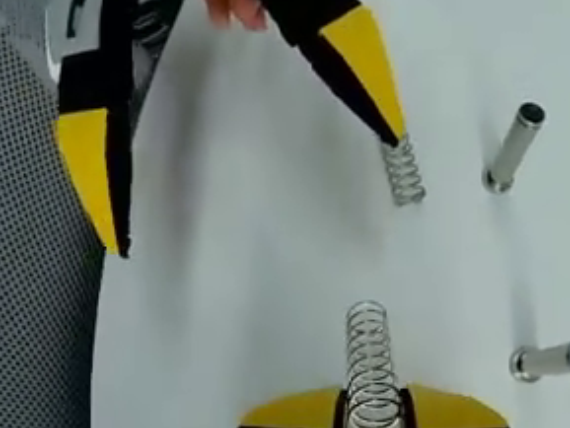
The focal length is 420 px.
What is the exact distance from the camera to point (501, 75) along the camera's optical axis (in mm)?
220

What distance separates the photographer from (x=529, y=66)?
0.220 meters

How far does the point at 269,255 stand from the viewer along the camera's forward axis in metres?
0.201

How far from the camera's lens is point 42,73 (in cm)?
21.1

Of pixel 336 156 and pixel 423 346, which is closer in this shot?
pixel 423 346

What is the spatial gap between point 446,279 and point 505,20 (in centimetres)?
19.2

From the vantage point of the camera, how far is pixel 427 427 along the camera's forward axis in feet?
0.272

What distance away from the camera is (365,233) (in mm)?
197

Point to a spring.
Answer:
(367, 359)

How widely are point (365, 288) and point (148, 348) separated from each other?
0.111 m

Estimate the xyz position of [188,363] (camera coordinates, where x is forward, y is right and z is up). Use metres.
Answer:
(0.187, -0.048, -0.070)

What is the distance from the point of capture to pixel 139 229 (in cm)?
22.2

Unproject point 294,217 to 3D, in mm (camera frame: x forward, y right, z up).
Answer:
(207, 5, -2)

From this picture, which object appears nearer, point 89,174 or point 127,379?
point 89,174

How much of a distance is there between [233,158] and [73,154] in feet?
0.363

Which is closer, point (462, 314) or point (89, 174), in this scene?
point (89, 174)

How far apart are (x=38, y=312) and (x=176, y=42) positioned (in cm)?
20.2

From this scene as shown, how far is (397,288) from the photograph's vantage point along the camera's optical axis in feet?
0.600
